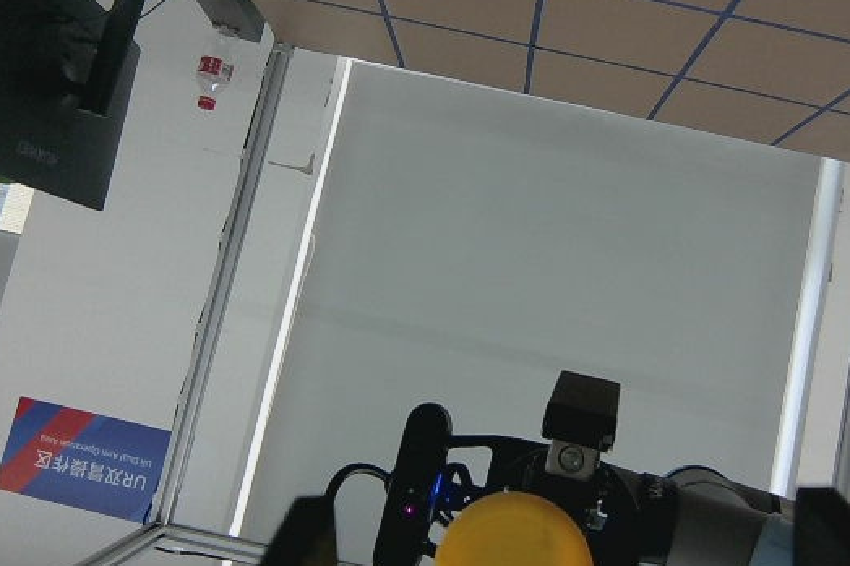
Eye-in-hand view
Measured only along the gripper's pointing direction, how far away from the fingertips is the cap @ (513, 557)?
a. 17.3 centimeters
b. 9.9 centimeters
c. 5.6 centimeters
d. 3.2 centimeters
d
